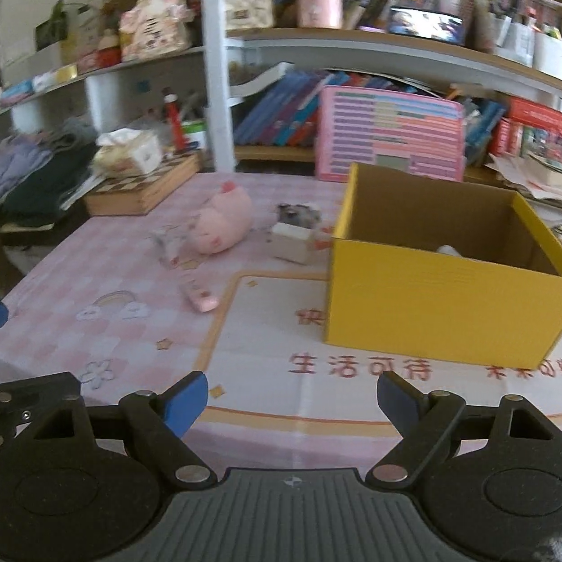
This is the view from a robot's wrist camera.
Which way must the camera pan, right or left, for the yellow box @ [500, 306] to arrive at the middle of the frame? Right.
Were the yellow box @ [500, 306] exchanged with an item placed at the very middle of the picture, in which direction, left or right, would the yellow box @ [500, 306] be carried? Left.
